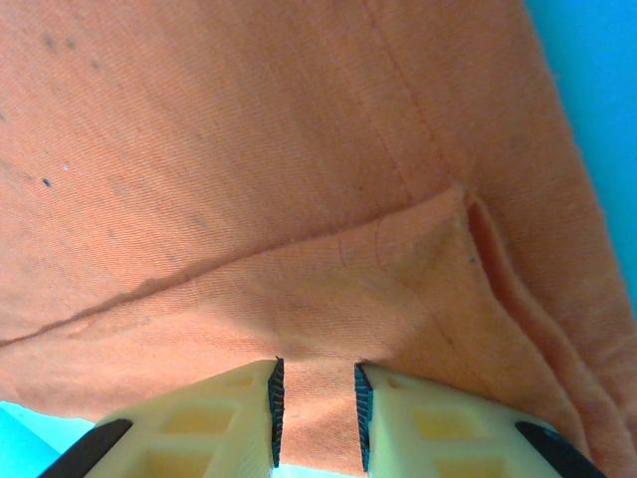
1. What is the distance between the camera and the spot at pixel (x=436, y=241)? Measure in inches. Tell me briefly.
The spot at pixel (x=436, y=241) is at a depth of 2.2 in.
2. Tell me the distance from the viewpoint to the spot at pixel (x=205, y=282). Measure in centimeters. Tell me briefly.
Looking through the camera, the spot at pixel (x=205, y=282) is about 9.1 cm away.
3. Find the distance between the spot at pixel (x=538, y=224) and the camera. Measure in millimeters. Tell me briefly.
From the viewpoint of this photo, the spot at pixel (x=538, y=224) is 51 mm away.
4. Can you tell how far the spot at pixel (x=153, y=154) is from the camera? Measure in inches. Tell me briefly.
The distance from the camera to the spot at pixel (x=153, y=154) is 3.0 in.
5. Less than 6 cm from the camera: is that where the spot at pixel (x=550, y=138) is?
Yes
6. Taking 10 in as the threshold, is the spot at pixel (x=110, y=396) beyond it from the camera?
No
